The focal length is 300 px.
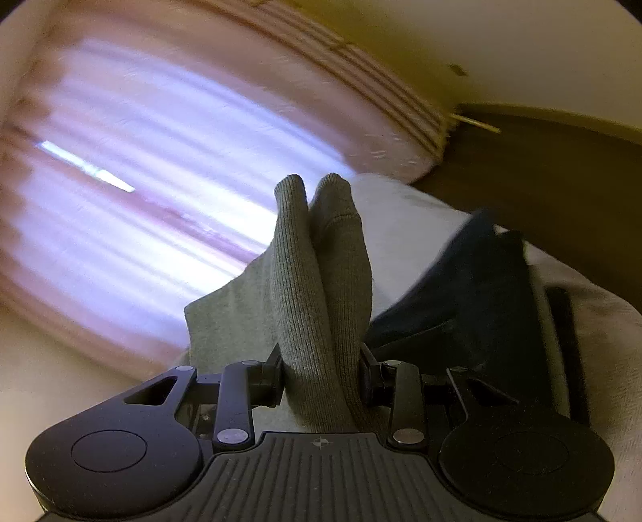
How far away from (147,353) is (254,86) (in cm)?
180.5

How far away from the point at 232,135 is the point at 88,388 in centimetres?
191.6

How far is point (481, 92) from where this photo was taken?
1153 mm

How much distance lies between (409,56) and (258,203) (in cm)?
105.7

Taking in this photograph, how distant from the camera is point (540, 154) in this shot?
3.066 ft

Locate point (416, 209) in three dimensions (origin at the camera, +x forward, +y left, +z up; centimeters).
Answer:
(57.7, -18.4, 13.7)

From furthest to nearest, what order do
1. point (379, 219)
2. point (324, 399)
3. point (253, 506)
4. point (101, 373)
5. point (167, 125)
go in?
point (101, 373)
point (167, 125)
point (379, 219)
point (324, 399)
point (253, 506)

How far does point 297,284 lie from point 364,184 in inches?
30.49

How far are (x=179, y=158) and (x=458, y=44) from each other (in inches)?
54.37

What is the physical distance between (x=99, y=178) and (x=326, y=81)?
1.22 metres

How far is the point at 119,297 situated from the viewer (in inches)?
59.66

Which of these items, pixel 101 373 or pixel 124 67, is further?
pixel 101 373

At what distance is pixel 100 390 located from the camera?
155.9 centimetres

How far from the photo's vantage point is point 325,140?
127.0 cm

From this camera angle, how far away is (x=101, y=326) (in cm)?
157.7

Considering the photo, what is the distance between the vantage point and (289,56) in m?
1.04

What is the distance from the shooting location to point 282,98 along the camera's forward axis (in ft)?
3.74

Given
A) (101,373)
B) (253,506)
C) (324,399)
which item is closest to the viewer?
(253,506)

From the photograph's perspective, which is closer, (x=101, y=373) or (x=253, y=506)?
(x=253, y=506)

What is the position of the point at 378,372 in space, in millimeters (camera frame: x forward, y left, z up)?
(94, -17, -32)

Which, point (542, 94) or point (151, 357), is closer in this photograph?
point (542, 94)

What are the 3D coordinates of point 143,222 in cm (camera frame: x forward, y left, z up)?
(133.9, 95.7, 28.4)

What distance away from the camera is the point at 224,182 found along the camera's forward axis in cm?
133.4
